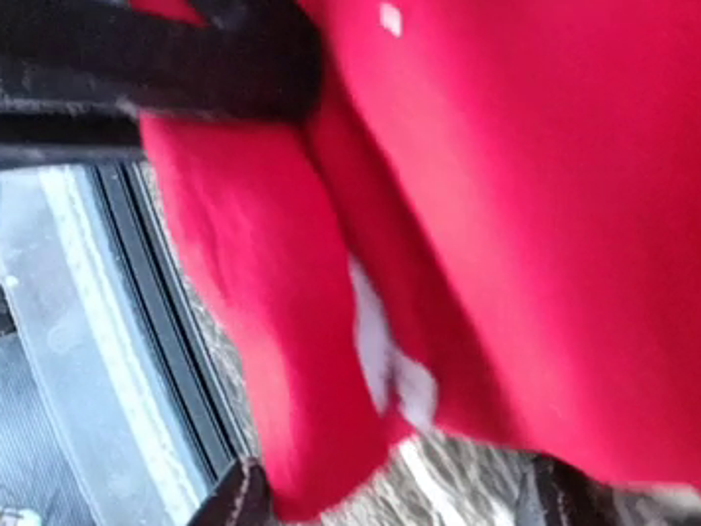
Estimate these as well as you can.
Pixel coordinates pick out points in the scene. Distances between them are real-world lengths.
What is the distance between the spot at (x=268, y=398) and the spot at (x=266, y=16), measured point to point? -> about 48mm
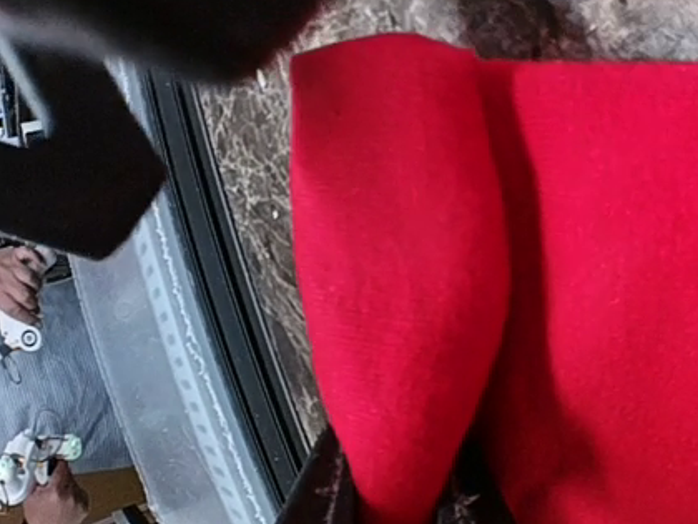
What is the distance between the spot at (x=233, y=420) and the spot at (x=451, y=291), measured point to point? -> about 170mm
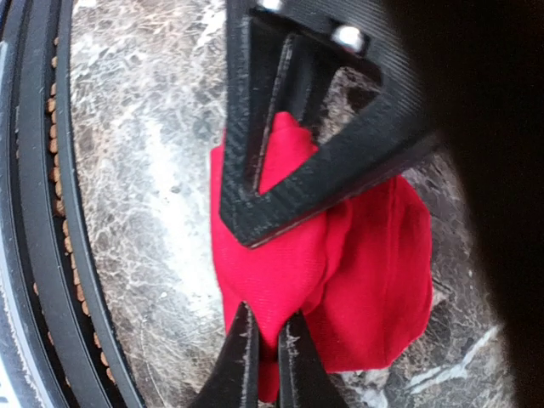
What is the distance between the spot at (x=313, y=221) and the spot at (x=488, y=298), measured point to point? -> about 97mm
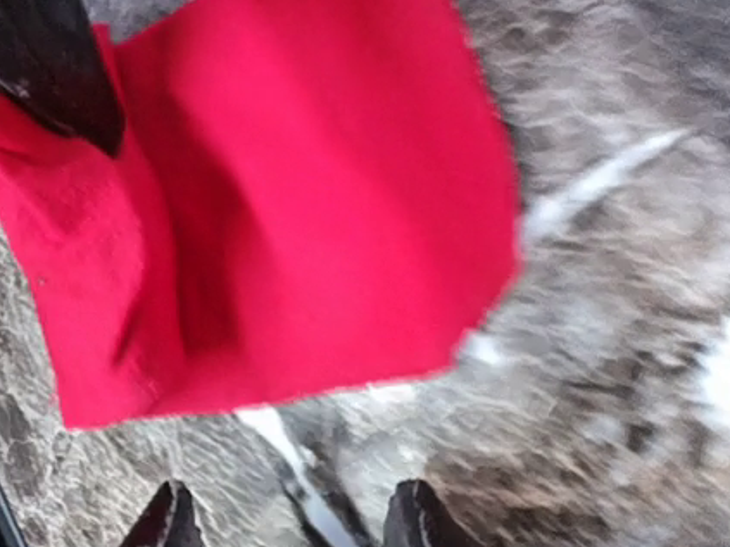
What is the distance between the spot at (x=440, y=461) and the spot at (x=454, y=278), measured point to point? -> about 30mm
